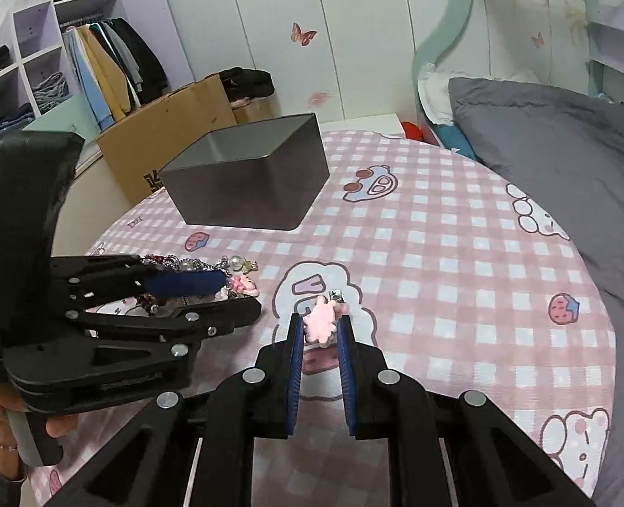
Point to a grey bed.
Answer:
(570, 175)

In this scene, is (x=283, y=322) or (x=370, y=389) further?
(x=283, y=322)

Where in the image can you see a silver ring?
(335, 294)

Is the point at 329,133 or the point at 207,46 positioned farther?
the point at 207,46

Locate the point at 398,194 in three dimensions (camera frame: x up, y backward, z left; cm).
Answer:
(5.1, -23.2, -7.4)

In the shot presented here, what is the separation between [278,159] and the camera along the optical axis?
196 mm

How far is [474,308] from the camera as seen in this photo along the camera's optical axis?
0.458 ft

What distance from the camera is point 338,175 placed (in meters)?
0.278

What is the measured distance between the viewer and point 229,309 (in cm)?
15.0

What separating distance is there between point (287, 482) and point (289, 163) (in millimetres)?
208

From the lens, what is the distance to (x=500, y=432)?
0.152ft

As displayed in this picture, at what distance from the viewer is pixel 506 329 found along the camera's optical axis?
124mm

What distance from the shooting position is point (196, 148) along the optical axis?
264mm

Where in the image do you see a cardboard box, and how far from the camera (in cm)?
(169, 138), 76.1 cm

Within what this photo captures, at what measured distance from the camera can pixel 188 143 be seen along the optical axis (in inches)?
30.38

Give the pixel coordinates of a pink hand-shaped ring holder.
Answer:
(319, 319)

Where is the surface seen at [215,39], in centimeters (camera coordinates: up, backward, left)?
(108.8, -106.7, 49.9)

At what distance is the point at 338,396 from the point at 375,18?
1429 millimetres

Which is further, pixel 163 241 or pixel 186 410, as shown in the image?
pixel 163 241

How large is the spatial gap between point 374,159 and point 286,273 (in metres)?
0.167

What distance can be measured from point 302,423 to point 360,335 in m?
0.057
